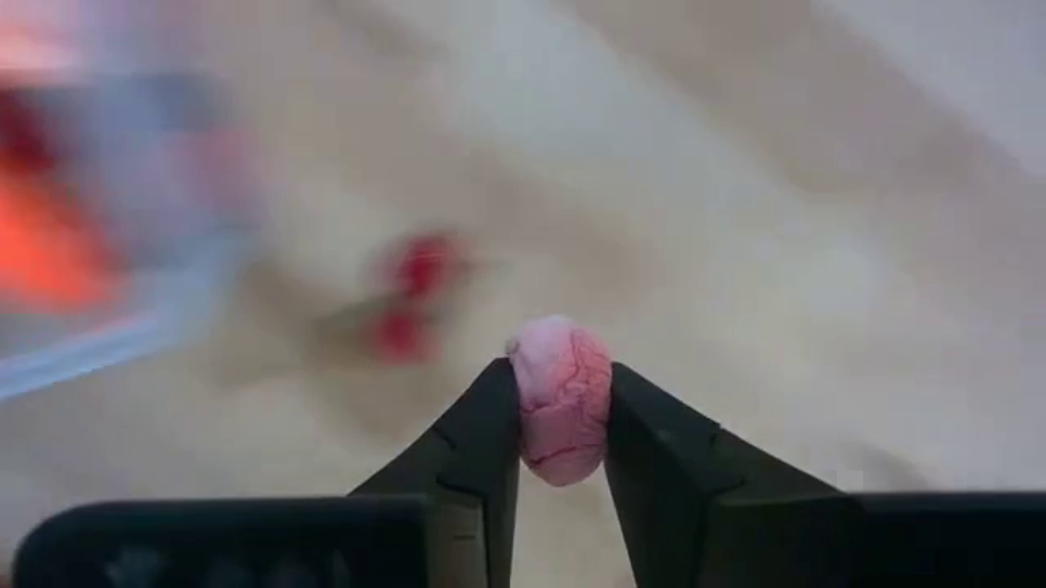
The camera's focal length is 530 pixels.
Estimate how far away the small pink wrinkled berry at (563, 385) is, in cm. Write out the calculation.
Actual span ≈ 3.1 cm
Endpoints: (553, 315), (577, 482)
Span in the image = √((577 − 553)² + (482 − 315)²) = 169 px
Distance = focal length × actual span / span in the image = 530 × 3.1 / 169 = 9.7 cm
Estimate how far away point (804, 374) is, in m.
0.18
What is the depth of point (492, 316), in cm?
19.1
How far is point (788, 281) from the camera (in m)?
0.17
